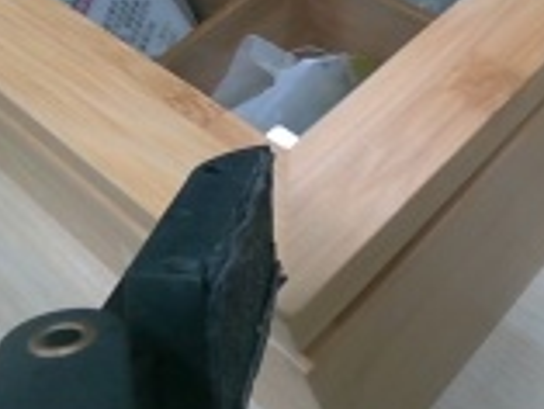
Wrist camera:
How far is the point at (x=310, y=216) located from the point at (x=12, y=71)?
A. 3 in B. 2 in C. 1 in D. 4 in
A. 3 in
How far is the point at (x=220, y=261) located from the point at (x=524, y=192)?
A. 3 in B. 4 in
B. 4 in
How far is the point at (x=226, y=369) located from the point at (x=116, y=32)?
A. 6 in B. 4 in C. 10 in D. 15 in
A. 6 in
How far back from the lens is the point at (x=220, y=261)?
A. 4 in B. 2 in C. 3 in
C. 3 in
